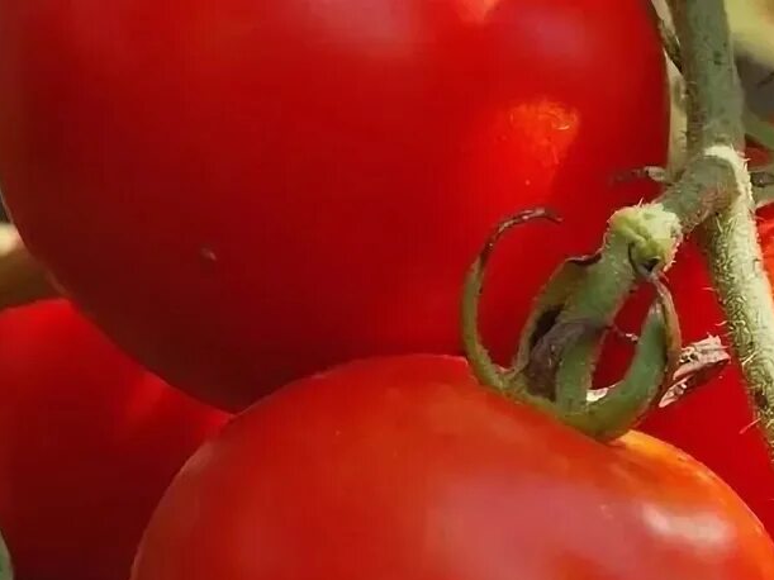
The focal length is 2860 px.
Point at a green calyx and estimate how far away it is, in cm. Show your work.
Location: (577, 343)
Opposite edges: (464, 296), (669, 383)
Apparent span = √((669 − 464)² + (383 − 296)²) = 223 px
Actual span ≈ 2.2 cm
Depth = focal length × actual span / apparent span = 2860 × 2.2 / 223 = 28.2 cm
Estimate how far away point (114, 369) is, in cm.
36.9
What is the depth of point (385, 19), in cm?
28.5
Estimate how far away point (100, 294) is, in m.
0.303
